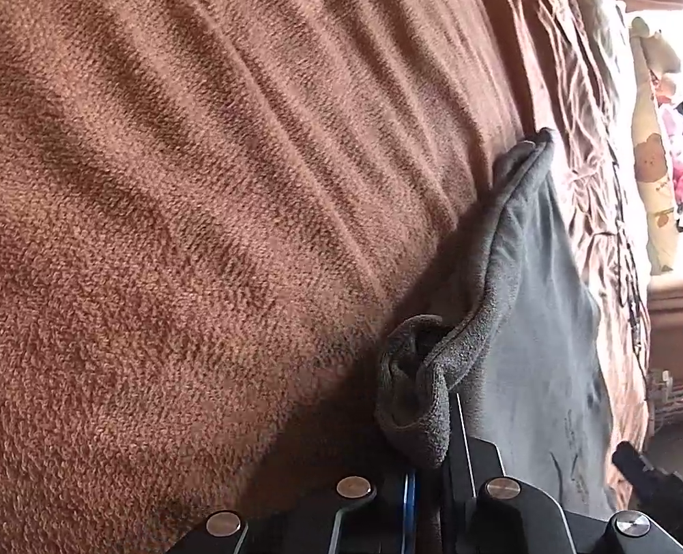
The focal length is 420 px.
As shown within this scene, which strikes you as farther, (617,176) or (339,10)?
(617,176)

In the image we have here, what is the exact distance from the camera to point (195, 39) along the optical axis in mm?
98

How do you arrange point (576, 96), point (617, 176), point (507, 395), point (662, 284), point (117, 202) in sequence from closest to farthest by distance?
point (117, 202) < point (507, 395) < point (576, 96) < point (617, 176) < point (662, 284)

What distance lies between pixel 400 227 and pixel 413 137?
4.9 centimetres

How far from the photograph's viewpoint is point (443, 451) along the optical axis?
91 millimetres

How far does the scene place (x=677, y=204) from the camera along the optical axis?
4.537 feet

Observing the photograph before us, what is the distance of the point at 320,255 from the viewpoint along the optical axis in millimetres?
130

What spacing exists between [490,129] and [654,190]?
164.8cm

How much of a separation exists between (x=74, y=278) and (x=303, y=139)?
83 mm

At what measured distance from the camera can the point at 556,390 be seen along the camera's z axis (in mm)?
271

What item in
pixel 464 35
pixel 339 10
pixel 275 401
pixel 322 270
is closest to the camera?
pixel 275 401

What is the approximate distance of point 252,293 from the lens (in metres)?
0.108

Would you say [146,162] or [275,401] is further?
[275,401]

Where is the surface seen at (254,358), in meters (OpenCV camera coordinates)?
(-0.023, 0.020, 0.106)

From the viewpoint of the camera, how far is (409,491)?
0.267 ft

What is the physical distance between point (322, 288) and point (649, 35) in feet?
5.555

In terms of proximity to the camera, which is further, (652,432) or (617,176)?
(652,432)

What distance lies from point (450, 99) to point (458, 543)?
0.213m

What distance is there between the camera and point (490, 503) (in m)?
0.069

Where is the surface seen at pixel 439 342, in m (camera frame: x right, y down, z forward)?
(0.029, 0.019, 0.120)

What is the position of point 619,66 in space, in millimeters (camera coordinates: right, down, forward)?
(669, -555, 795)

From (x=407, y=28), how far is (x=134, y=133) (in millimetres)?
163

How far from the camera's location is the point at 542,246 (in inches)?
11.46
